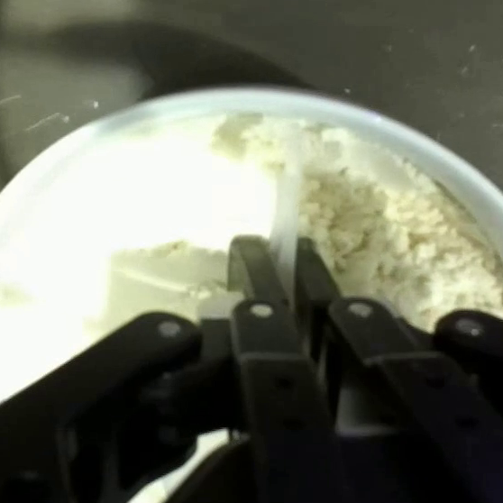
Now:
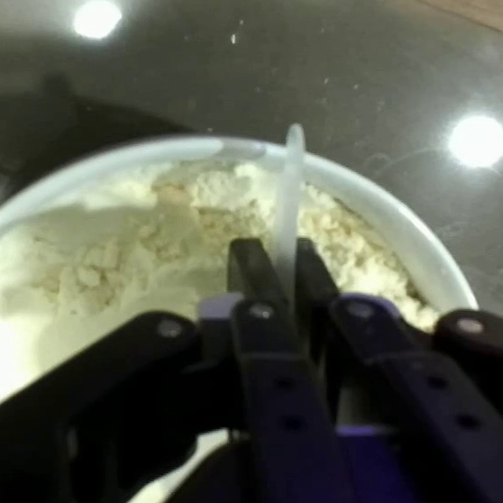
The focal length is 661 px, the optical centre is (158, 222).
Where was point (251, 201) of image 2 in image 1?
[342, 169]
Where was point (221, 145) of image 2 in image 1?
[317, 105]
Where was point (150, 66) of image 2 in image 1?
[274, 8]
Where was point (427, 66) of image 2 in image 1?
out of view
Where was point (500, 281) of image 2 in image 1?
out of view
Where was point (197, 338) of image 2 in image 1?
on the gripper
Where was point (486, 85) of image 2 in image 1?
out of view
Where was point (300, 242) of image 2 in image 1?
moved
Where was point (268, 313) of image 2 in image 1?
on the gripper
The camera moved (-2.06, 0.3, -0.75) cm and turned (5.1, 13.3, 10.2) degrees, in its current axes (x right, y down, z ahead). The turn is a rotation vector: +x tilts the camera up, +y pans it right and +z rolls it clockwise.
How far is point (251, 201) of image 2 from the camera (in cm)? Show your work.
Match in image 1: (342, 169)
Lens distortion: small
With the camera's turn undone = (342, 169) rotated by (-5.1, -13.3, -10.2) degrees = (178, 212)
Parallax in x = 178 - 251 = -73 px
Pixels from centre = 178 - 158 = 20 px
Depth = (focal length * move right - pixels from centre * move ahead) / parallax = (661 * (-2.06) - 20 * (-0.75)) / (-73) = (-1361.66 - (-15)) / (-73) = -1346.66 / (-73) = 18.4 cm
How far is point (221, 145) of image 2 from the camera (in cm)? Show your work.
Match in image 1: (317, 105)
Lens distortion: small
With the camera's turn undone = (317, 105) rotated by (-5.1, -13.3, -10.2) degrees = (143, 155)
Parallax in x = 143 - 221 = -78 px
Pixels from centre = 143 - 158 = -15 px
Depth = (focal length * move right - pixels from centre * move ahead) / parallax = (661 * (-2.06) - (-15) * (-0.75)) / (-78) = (-1361.66 - 11.25) / (-78) = -1372.91 / (-78) = 17.6 cm
